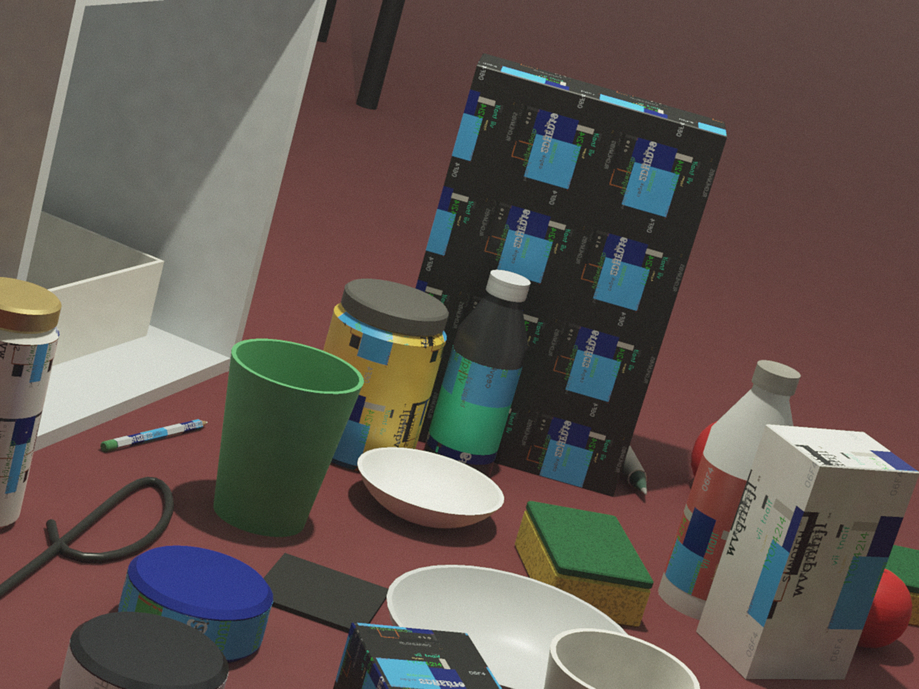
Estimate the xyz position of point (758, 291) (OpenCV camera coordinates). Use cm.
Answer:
(33.4, -6.0, 231.5)

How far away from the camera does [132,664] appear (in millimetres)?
1070

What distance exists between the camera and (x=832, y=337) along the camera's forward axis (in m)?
2.209

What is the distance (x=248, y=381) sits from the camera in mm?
1313

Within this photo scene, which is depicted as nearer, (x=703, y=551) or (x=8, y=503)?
(x=8, y=503)

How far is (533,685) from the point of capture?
1241 millimetres

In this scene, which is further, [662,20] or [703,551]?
[662,20]

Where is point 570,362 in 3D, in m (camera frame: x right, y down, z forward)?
(0.083, 0.014, 1.557)

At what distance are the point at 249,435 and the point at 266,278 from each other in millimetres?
564

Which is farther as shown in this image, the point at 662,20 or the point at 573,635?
the point at 662,20

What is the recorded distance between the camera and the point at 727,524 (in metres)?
1.387

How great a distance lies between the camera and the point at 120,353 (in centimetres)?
156.0

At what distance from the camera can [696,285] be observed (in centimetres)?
226.6

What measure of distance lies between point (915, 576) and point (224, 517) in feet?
1.681

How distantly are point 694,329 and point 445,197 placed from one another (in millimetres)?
624

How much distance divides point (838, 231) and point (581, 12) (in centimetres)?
140.4

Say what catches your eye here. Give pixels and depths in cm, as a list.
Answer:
- jar (387, 361): 146.5 cm
- pencil (152, 435): 144.1 cm

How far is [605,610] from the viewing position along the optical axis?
4.456ft
